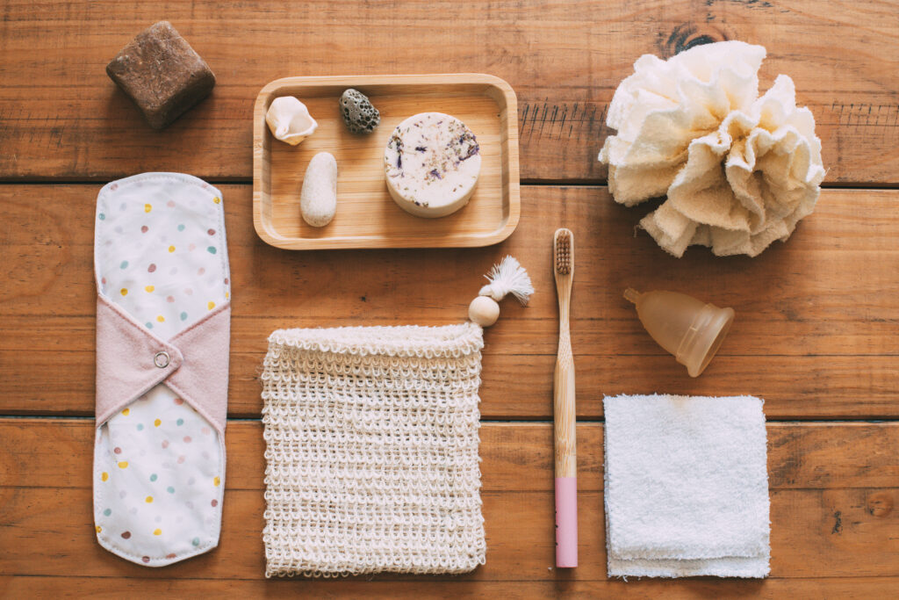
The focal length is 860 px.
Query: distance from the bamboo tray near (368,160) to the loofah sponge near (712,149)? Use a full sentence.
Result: The real-world distance between the bamboo tray near (368,160) and the loofah sponge near (712,149) is approximately 19.2 centimeters.
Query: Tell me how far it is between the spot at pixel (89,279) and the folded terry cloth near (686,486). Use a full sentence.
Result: Taking depth into account, the spot at pixel (89,279) and the folded terry cloth near (686,486) are 36.1 centimeters apart.
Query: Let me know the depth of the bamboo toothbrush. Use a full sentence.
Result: Seen from the camera, the bamboo toothbrush lies at a depth of 47.8 centimeters.
